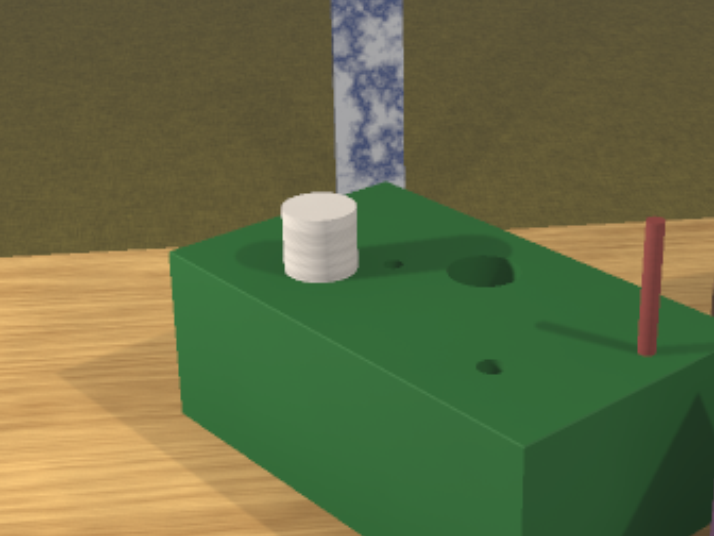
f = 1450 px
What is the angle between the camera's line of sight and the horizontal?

25 deg

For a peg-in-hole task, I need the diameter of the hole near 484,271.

1.1 inches

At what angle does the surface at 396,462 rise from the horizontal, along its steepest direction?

90 deg

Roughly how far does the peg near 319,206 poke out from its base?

1.0 inches

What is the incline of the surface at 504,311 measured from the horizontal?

0 deg

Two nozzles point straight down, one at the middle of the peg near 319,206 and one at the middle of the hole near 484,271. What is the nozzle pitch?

2.5 inches

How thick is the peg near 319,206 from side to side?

1.1 inches

